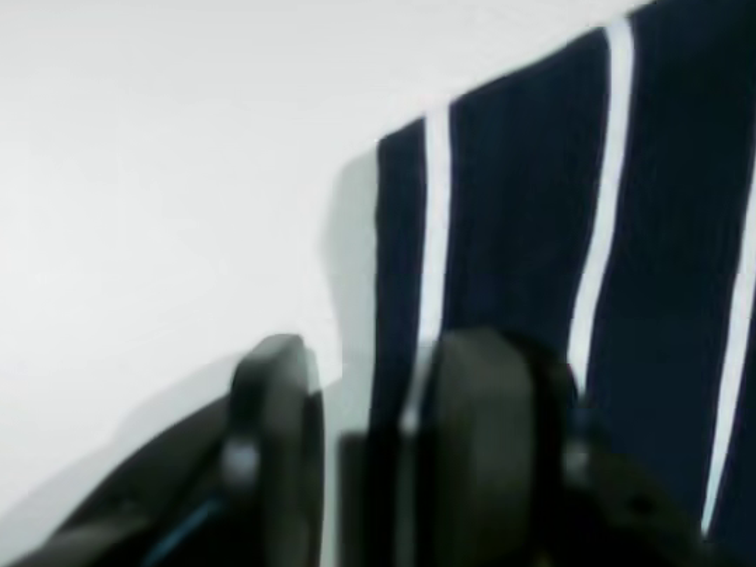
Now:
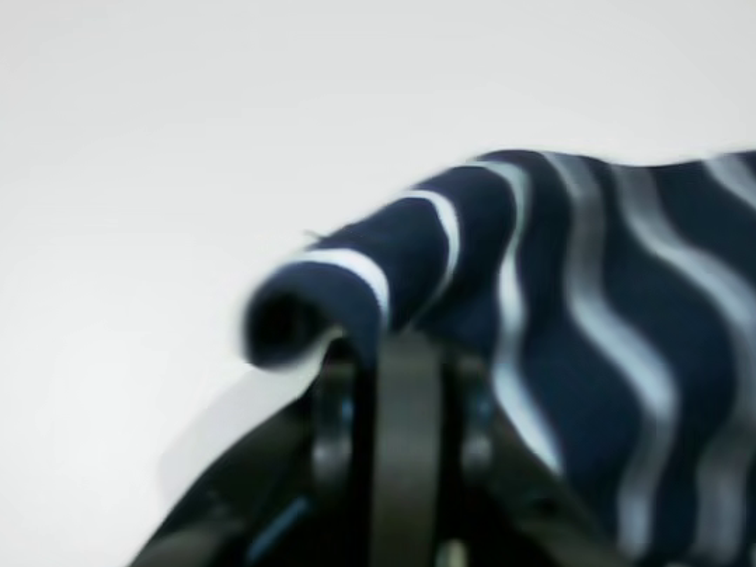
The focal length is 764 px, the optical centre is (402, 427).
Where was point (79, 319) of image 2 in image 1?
[187, 3]
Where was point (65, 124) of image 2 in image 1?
out of view
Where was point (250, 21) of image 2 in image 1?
out of view
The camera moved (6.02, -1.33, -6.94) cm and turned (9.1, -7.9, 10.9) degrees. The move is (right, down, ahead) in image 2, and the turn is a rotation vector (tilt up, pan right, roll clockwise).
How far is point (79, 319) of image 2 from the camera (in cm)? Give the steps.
In image 1: (187, 3)
Lens distortion: small
With the camera's turn undone = (187, 3) rotated by (-9.1, 7.9, -10.9) degrees = (250, 193)
Disparity in x = 250 - 79 = 171 px
Pixels from centre = 250 - 402 = -152 px
Depth = (focal length * move right - pixels from centre * move ahead) / disparity = (764 * 6.02 - (-152) * (-6.94)) / 171 = (4599.28 - 1054.88) / 171 = 3544.4 / 171 = 20.7 cm
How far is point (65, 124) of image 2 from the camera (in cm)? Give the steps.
In image 1: out of view, so can't triangulate
Depth ~ 21.0 cm
